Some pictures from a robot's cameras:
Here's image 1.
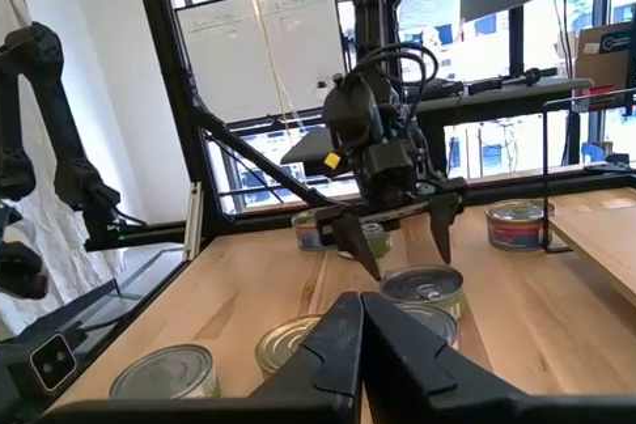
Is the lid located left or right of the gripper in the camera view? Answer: left
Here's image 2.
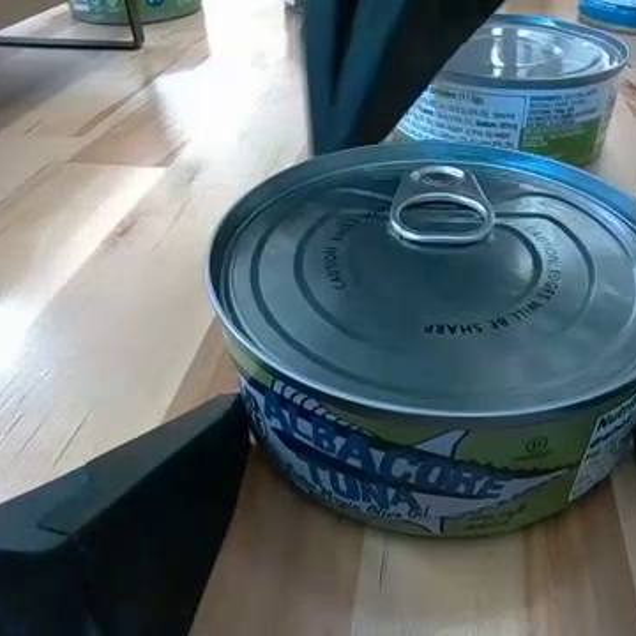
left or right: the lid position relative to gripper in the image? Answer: right
